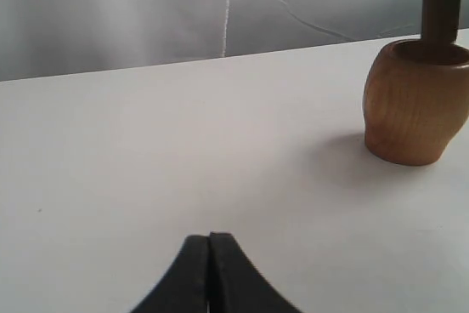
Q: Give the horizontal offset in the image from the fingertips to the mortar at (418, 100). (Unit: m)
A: Right: 0.176 m
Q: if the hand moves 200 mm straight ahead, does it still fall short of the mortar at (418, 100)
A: Yep
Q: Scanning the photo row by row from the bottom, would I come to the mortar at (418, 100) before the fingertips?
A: Nope
